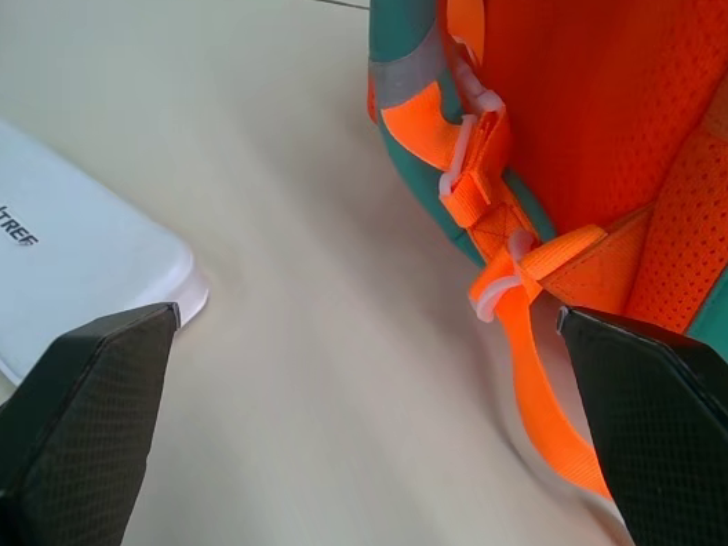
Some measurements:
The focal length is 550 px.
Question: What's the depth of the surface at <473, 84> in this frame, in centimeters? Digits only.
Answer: 18.4

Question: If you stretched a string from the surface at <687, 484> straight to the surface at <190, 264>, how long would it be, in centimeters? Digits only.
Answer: 17.0

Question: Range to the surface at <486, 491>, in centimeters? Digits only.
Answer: 16.6

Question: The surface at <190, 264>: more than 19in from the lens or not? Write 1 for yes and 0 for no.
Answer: 0

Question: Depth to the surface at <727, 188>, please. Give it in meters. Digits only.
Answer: 0.115

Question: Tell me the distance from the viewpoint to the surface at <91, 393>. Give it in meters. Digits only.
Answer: 0.065

